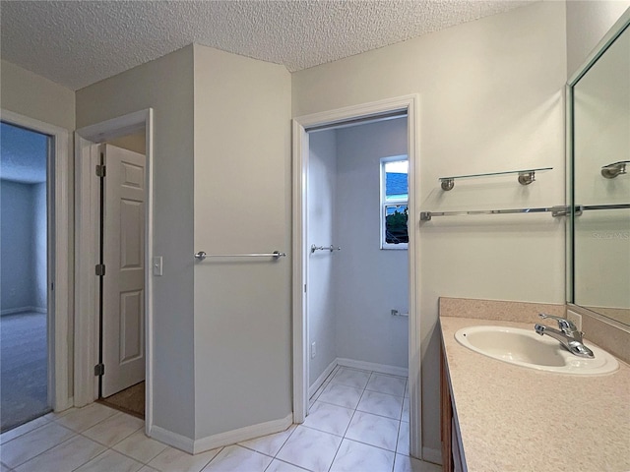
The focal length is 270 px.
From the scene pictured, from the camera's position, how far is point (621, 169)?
98 cm

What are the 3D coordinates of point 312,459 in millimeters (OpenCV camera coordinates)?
(-14, 1250, 1500)

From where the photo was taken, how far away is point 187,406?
5.20 ft

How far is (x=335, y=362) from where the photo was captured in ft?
8.94

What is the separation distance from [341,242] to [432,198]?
1.33 meters

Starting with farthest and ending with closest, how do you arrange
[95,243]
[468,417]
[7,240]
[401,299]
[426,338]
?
1. [7,240]
2. [401,299]
3. [95,243]
4. [426,338]
5. [468,417]

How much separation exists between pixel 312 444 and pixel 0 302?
20.7 ft

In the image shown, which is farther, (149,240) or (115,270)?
(115,270)

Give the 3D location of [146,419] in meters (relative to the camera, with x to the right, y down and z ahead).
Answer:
(-1.07, 1.16, 1.70)

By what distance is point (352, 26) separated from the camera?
1469mm

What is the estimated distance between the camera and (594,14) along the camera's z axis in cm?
111

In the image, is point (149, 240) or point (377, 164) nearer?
point (149, 240)

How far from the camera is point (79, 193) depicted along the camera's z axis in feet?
6.70

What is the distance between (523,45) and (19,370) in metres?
4.69

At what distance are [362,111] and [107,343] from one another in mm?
2585

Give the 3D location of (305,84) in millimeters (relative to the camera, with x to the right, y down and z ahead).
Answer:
(-64, -1037, 1832)

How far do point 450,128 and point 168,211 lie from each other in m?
1.72

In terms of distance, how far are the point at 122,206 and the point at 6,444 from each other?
1.67m

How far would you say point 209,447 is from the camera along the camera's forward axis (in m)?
1.58

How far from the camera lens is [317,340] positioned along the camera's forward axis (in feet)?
7.63

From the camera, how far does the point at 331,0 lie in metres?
1.31

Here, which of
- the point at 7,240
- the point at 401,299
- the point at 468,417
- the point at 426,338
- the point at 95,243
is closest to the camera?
the point at 468,417

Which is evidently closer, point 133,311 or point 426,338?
point 426,338
